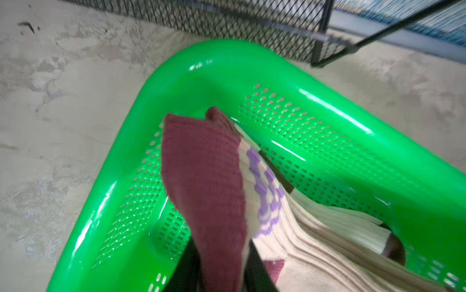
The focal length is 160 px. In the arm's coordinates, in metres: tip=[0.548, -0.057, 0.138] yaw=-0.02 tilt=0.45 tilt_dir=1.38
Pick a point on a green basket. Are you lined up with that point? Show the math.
Green basket: at (348, 160)
Going straight down, the gripper lands at: (218, 182)
Offset right in the picture ≈ 0.127 m
Offset up in the picture ≈ 0.032 m
Picture right, in the arm's axes = (cos(yaw), sin(yaw)) = (cos(-0.02), sin(-0.02)) = (1.000, -0.020)
Picture up, in the arm's axes = (-sin(yaw), cos(yaw)) = (0.020, 1.000)
Move = offset right × picture right + offset up × picture up = 0.127 × (1.000, -0.020) + 0.032 × (0.020, 1.000) = (0.128, 0.029) m
Goal = tip + move = (0.548, -0.057) + (0.128, 0.029) = (0.676, -0.028) m
Length of the move = √(0.128² + 0.029²) = 0.131 m
Lined up (within 0.02 m)? 0.131 ≥ 0.02, so no
